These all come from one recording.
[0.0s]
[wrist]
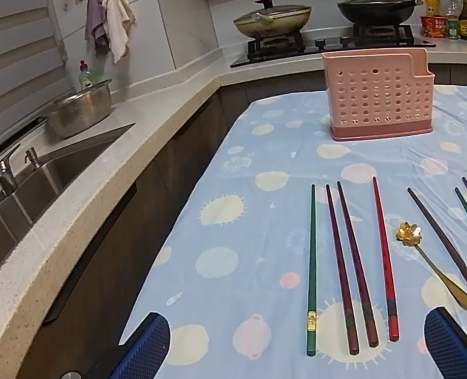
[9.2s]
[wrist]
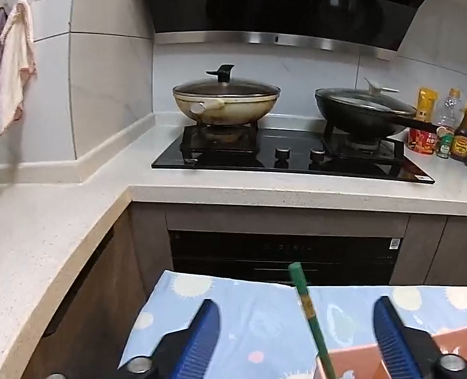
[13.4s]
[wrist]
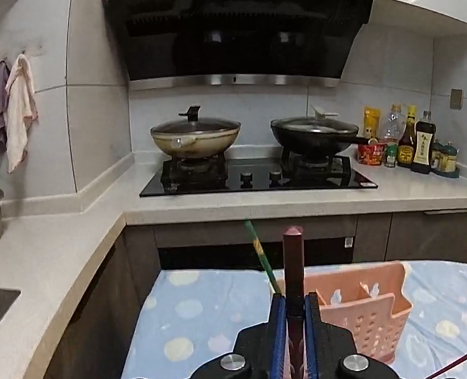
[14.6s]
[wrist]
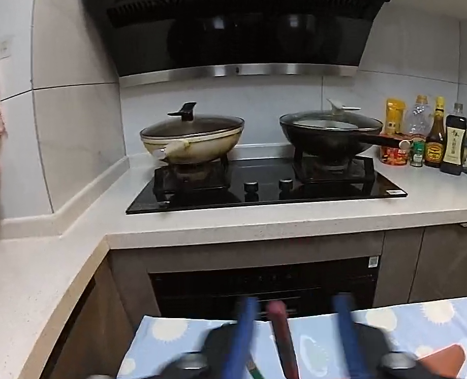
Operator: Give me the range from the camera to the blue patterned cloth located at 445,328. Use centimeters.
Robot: 37.8 cm
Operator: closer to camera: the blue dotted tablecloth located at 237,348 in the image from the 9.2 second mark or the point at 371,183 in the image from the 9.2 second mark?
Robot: The blue dotted tablecloth located at 237,348 in the image from the 9.2 second mark
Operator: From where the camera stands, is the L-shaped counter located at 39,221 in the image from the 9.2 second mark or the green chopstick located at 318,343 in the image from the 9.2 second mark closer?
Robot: The green chopstick
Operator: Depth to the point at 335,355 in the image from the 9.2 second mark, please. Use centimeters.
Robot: 19.8 cm
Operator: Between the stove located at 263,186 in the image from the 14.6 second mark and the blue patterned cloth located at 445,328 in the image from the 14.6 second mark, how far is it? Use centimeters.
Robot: 61.3 cm
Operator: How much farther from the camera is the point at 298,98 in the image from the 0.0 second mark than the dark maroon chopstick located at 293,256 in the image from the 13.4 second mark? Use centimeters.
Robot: 61.8 cm
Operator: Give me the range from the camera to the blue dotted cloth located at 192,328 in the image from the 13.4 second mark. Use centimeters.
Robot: 47.0 cm
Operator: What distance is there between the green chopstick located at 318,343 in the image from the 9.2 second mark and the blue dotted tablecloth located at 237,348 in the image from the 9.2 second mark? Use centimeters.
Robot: 20.2 cm
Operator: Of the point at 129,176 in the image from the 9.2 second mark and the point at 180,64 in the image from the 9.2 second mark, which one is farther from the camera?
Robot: The point at 180,64 in the image from the 9.2 second mark
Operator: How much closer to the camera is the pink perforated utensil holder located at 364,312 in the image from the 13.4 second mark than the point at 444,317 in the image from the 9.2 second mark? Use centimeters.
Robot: 6.2 cm
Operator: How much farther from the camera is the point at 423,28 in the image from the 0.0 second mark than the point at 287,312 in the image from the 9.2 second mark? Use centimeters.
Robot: 70.9 cm
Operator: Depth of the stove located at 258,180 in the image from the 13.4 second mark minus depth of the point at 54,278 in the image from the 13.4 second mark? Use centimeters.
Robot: 51.1 cm
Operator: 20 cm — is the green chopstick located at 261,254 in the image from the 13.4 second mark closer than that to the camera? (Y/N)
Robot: N
